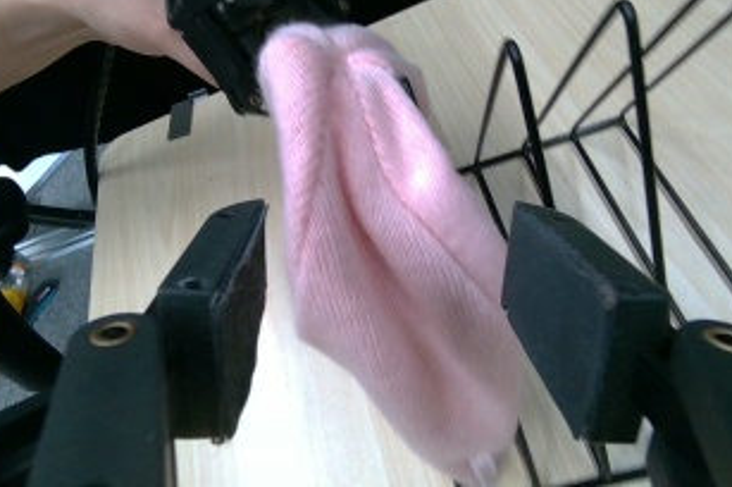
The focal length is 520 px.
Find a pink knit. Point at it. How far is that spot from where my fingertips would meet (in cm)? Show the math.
Where the fingertips would meet: at (376, 230), depth ≈ 11.2 cm
Pink knit: at (394, 237), depth ≈ 14.1 cm
Ahead = object depth - fingertip depth = 14.1 - 11.2 = 2.9 cm
Right of the fingertips ≈ 0.7 cm
Down from the fingertips ≈ 0.4 cm
Straight-line distance = sqrt(ahead^2 + right^2 + down^2) = sqrt(2.9^2 + 0.7^2 + 0.4^2) = 3.0 cm
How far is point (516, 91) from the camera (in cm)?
36.5
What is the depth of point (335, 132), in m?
0.140
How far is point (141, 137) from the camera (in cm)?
47.1
